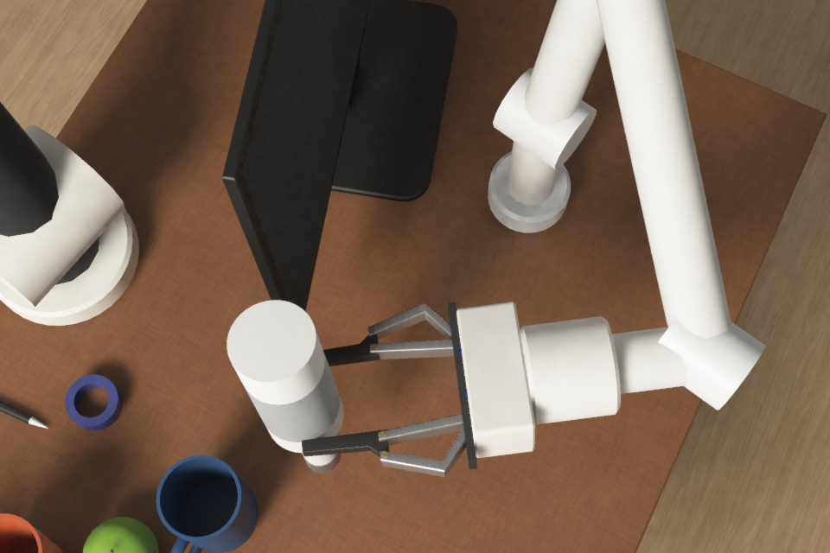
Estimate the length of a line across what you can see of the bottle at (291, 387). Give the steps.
True size: about 5.8 cm
Edges: (253, 402), (331, 373)
Size in the image = sqrt((331 - 253)^2 + (402 - 373)^2) = 83 px
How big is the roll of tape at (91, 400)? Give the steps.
True size: about 5.3 cm
Edges: (74, 382), (113, 422)
Size in the image = sqrt((113 - 74)^2 + (422 - 382)^2) = 56 px
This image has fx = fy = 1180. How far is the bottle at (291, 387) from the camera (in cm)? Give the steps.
Distance = focal length * true size / size in the image = 1180 * 5.8 / 83 = 82.5 cm
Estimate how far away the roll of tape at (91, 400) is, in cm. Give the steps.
Distance = focal length * true size / size in the image = 1180 * 5.3 / 56 = 111.7 cm
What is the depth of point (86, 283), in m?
1.094
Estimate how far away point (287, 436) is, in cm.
86.2
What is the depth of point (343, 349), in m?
0.899
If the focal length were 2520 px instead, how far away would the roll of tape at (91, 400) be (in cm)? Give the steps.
Distance = focal length * true size / size in the image = 2520 * 5.3 / 56 = 238.5 cm
